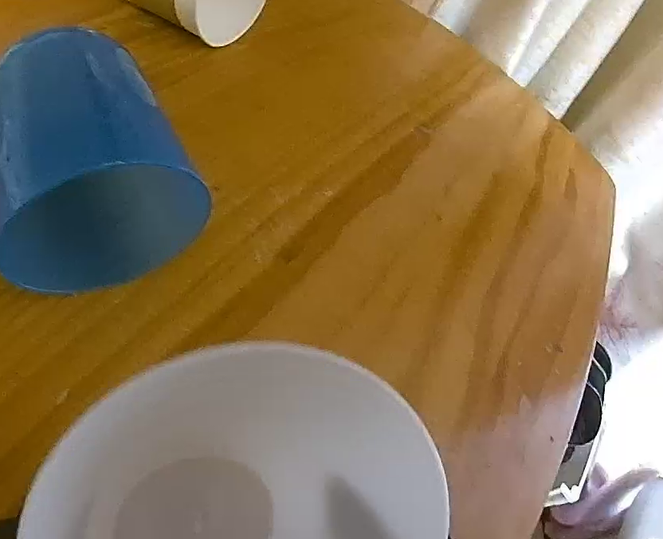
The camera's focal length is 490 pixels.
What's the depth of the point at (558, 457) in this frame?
approximately 215 millimetres
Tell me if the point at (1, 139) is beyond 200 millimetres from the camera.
no
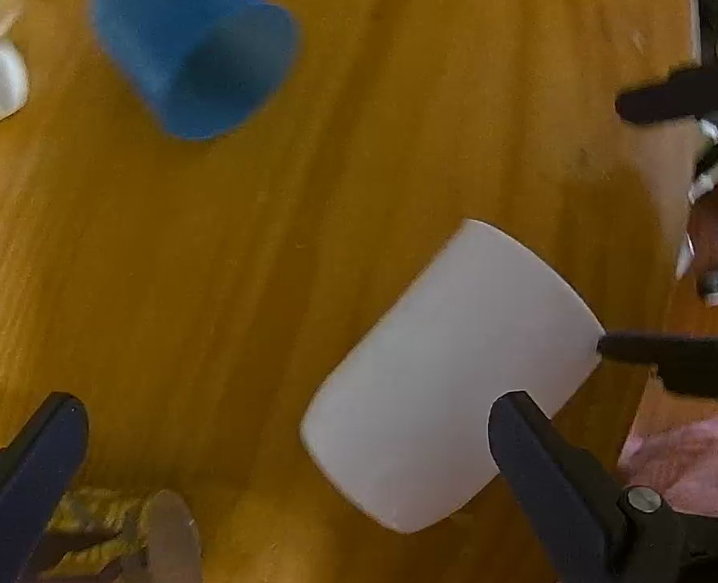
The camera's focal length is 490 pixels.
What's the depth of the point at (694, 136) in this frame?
approximately 184 millimetres
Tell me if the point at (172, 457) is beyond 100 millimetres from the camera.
yes
